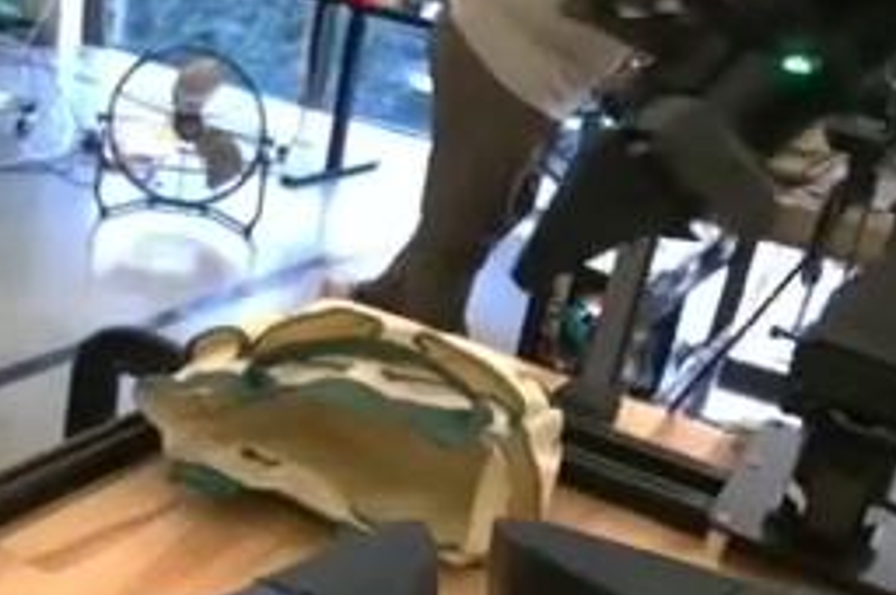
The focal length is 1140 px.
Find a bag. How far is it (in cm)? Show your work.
Location: (341, 407)
Edges: (183, 368), (553, 476)
Size in pixels = √((553 - 183)² + (476 - 368)²) = 385 px
Actual size ≈ 21.1 cm
Distance = focal length × actual size / size in pixels = 1140 × 21.1 / 385 = 62.5 cm
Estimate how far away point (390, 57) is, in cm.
477.5
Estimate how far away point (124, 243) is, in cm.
364.4
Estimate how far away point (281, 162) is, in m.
4.603
